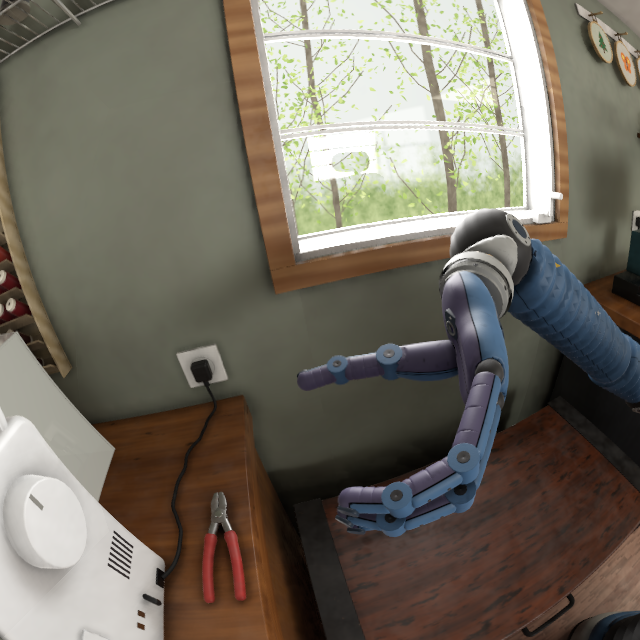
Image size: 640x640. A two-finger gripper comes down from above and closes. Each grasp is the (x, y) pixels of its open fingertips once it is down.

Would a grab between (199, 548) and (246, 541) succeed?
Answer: Yes

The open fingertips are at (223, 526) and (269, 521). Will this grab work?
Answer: No

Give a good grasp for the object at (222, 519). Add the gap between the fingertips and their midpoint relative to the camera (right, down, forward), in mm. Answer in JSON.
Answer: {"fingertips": [[199, 547], [247, 542]], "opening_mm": 70, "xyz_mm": [-130, 301, 327]}

